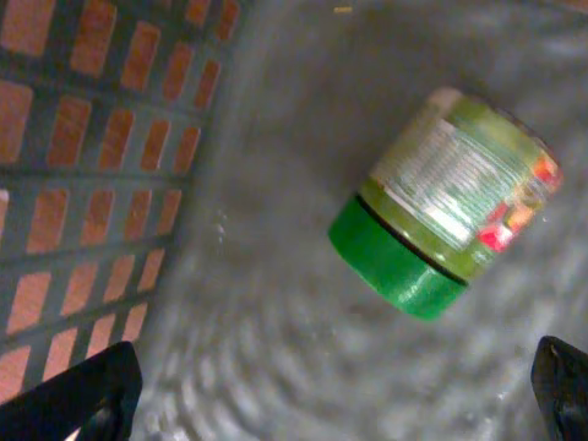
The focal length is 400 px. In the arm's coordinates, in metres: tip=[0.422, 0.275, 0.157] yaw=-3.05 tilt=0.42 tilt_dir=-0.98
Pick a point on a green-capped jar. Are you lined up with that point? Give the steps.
Green-capped jar: at (462, 183)
Spot straight below the gripper: (372, 291)
Gap right in the picture ≈ 0.033 m
Gap up in the picture ≈ 0.044 m
Picture right, in the arm's axes = (cos(yaw), sin(yaw)) = (cos(-3.05), sin(-3.05)) = (-0.996, -0.091)
Picture up, in the arm's axes = (-sin(yaw), cos(yaw)) = (0.091, -0.996)
Move = gap right × picture right + gap up × picture up = 0.033 × (-0.996, -0.091) + 0.044 × (0.091, -0.996) = (-0.029, -0.047) m
Goal = tip + move = (0.422, 0.275) + (-0.029, -0.047) = (0.393, 0.228) m
Length of the move = √((-0.029)² + (-0.047)²) = 0.055 m
Lined up (within 0.02 m)? 0.055 ≥ 0.02, so no
